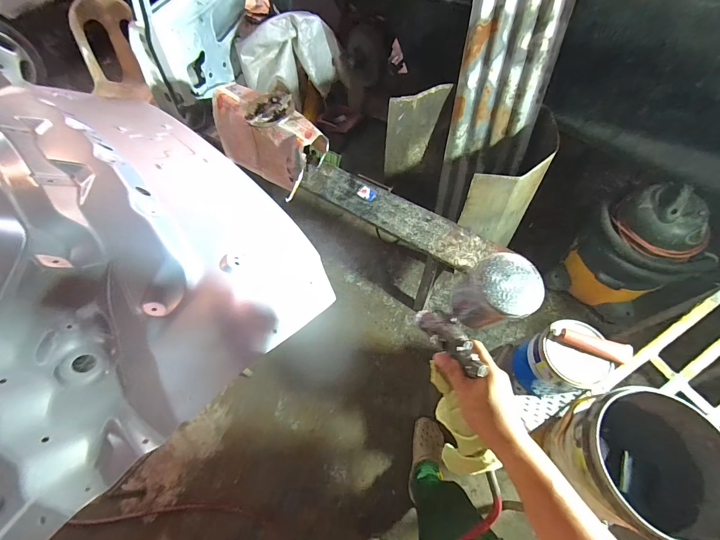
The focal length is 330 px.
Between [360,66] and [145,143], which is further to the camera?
[360,66]

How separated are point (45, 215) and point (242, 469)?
1.168 metres

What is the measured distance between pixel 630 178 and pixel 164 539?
7.448ft

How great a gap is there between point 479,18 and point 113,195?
1.356 m

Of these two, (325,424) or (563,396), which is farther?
(325,424)

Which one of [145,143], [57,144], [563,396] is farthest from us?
[563,396]

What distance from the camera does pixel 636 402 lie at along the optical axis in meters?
0.674

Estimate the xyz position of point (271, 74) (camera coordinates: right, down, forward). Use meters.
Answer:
(-0.547, -1.209, 2.043)

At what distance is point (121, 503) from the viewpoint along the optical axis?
4.112 ft

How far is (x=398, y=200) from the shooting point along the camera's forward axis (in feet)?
4.561

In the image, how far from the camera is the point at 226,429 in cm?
138.7

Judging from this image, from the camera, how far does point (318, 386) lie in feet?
4.766

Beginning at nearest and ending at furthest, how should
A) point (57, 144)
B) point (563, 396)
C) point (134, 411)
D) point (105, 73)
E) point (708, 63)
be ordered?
point (134, 411), point (57, 144), point (563, 396), point (708, 63), point (105, 73)

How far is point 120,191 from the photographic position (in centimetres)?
65.3

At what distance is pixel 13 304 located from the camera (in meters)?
0.503

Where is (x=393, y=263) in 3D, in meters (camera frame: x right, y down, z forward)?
(0.172, -0.036, 1.705)

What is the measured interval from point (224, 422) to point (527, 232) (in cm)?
175.1

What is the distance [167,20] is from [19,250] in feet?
5.316

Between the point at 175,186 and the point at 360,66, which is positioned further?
the point at 360,66

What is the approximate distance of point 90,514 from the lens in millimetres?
1245

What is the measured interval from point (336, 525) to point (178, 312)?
1099mm

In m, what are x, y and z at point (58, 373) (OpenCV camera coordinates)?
(-0.451, 0.154, 0.495)

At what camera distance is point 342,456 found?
1.314m
